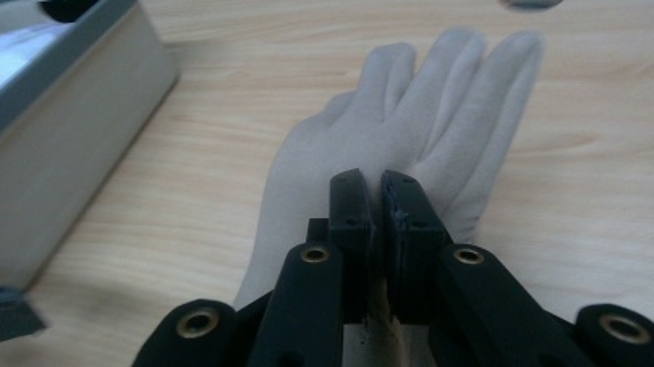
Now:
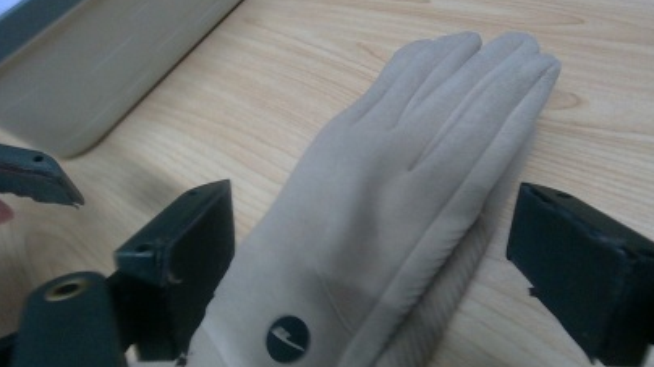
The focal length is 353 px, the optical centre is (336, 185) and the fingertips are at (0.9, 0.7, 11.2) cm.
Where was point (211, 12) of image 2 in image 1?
[135, 117]
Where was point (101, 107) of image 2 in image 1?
[31, 244]
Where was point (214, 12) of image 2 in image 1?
[138, 116]
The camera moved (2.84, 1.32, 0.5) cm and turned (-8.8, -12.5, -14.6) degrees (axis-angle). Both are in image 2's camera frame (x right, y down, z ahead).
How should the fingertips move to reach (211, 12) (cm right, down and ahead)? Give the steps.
Same point in image 1: (135, 117)
Lens distortion: small
Corrected for the turn = (135, 117) rotated by (8.8, 12.5, 14.6) degrees = (248, 30)
Disparity in x = 248 − 211 = 37 px
Pixels from centre = 248 − 336 = -88 px
Depth = (focal length × move right − pixels from centre × move ahead) / disparity = (353 × 2.84 − (-88) × 0.5) / 37 = (1002.52 − (-44)) / 37 = 1046.52 / 37 = 28.3 cm
Right of the camera = (x − centre x) × depth / focal length = (211 − 336) × 28.3 / 353 = -10.0 cm
Down from the camera = (y − centre y) × depth / focal length = (12 − 185) × 28.3 / 353 = -13.9 cm
Offset = (right, down, depth) − fingertips = (-10.0, -13.9, 28.3) − (0.9, 0.7, 11.2) = (-10.9, -14.6, 17.1) cm
Would the fingertips close on that exact spot? no
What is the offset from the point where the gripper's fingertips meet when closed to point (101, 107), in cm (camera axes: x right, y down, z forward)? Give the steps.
Same point in image 1: (31, 244)
Lens distortion: small
Corrected for the turn = (31, 244) rotated by (8.8, 12.5, 14.6) degrees = (147, 127)
Disparity in x = 147 − 101 = 46 px
Pixels from centre = 147 − 336 = -189 px
Depth = (focal length × move right − pixels from centre × move ahead) / disparity = (353 × 2.84 − (-189) × 0.5) / 46 = (1002.52 − (-94.5)) / 46 = 1097.02 / 46 = 23.8 cm
Right of the camera = (x − centre x) × depth / focal length = (101 − 336) × 23.8 / 353 = -15.8 cm
Down from the camera = (y − centre y) × depth / focal length = (107 − 185) × 23.8 / 353 = -5.3 cm
Offset = (right, down, depth) − fingertips = (-15.8, -5.3, 23.8) − (0.9, 0.7, 11.2) = (-16.7, -6.0, 12.6) cm
Would the fingertips close on that exact spot? no
